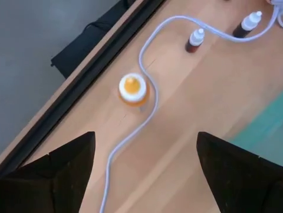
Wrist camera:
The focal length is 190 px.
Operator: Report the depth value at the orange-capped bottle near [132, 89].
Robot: In this image, the depth of the orange-capped bottle near [132, 89] is roughly 180 mm.
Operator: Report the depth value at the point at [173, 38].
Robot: In this image, the depth of the point at [173, 38] is roughly 289 mm.
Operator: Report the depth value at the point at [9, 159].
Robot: In this image, the depth of the point at [9, 159] is roughly 257 mm.
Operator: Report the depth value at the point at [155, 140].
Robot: In this image, the depth of the point at [155, 140] is roughly 272 mm.
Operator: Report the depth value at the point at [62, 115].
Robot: In this image, the depth of the point at [62, 115] is roughly 271 mm.
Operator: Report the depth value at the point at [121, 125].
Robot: In this image, the depth of the point at [121, 125] is roughly 275 mm.
